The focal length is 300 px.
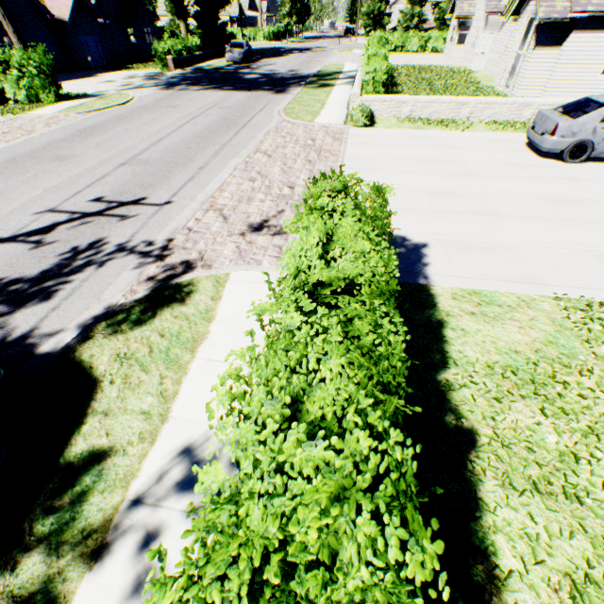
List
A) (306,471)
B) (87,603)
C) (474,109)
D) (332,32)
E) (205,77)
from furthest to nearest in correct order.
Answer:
(332,32) → (205,77) → (474,109) → (87,603) → (306,471)

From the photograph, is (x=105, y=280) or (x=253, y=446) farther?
(x=105, y=280)

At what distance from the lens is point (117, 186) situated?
8500 mm

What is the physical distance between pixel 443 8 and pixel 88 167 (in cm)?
6085

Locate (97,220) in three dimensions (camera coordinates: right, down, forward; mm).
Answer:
(-4794, -1915, 7086)

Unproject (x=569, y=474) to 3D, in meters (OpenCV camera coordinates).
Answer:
(2.77, 1.78, 3.13)

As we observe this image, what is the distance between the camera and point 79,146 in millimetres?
11148

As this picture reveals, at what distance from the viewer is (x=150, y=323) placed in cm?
458

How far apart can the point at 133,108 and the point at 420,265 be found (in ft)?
58.0

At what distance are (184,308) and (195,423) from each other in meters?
1.98

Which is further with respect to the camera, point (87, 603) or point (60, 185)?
point (60, 185)

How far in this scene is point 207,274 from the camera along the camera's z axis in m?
5.44

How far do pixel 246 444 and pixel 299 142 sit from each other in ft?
37.6

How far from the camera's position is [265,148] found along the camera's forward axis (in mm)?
10695

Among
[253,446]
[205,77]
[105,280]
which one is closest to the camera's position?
[253,446]

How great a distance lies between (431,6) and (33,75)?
72.3m

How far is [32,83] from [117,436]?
21292 millimetres

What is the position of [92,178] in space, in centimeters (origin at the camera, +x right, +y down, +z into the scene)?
(-618, -364, 893)

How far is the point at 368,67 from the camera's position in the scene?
44.4 ft

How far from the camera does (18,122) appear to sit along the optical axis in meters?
13.8

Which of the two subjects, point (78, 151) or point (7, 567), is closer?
point (7, 567)

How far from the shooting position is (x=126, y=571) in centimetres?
254

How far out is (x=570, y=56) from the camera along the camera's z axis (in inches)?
592
